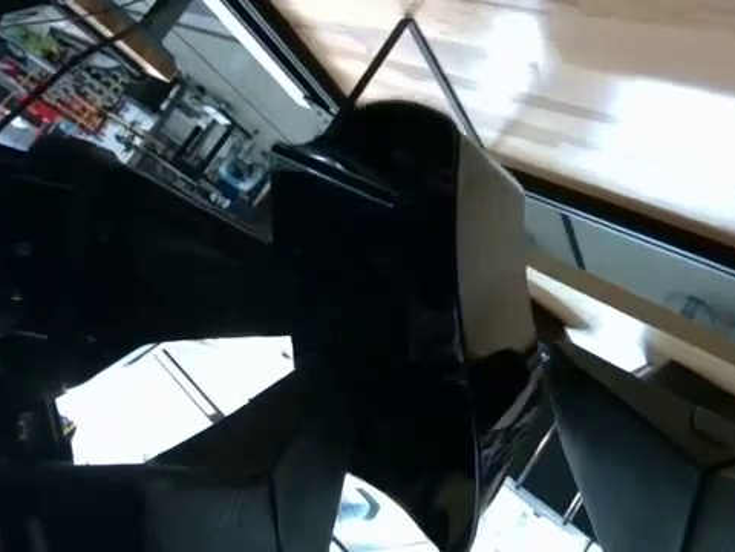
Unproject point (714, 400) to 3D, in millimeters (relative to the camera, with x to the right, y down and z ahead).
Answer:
(184, 66, 244)

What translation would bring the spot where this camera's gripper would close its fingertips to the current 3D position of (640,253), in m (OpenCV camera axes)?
(0.255, -0.043, 0.367)

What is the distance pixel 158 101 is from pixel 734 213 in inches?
159.30

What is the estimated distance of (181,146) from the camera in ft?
12.801

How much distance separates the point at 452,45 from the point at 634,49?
159 mm

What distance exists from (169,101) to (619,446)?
4.232 metres

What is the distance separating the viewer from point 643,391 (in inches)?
3.00

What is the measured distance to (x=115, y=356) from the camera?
133 mm

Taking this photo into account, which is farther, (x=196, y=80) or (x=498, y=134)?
(x=196, y=80)

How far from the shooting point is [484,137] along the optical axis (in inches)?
20.39

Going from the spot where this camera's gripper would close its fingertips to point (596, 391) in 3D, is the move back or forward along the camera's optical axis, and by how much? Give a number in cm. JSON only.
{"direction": "back", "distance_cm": 2.7}

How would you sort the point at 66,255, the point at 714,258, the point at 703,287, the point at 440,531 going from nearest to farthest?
the point at 440,531, the point at 66,255, the point at 714,258, the point at 703,287

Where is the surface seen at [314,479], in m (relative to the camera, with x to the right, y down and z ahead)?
(-0.008, 0.030, 0.073)

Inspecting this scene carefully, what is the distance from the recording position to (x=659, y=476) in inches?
2.52

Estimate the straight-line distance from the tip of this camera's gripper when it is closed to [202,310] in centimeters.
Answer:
7.3

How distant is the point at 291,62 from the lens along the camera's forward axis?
624 mm

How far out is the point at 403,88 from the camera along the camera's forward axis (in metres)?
0.537

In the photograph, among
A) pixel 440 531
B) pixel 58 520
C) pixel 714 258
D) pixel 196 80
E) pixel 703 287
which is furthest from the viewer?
pixel 196 80

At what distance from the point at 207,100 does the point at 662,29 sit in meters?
4.049

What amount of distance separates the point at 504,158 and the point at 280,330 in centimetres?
45.2

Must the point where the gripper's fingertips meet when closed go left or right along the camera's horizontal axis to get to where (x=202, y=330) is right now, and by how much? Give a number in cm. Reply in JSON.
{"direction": "left", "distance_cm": 6.6}

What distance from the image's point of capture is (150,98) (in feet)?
12.314

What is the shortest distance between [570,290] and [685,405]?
0.676 ft

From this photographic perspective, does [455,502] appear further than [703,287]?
No

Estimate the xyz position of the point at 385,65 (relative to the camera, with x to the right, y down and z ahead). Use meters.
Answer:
(0.019, -0.217, 0.513)

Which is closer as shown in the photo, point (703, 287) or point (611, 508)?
point (611, 508)

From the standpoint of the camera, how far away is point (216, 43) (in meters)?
3.802
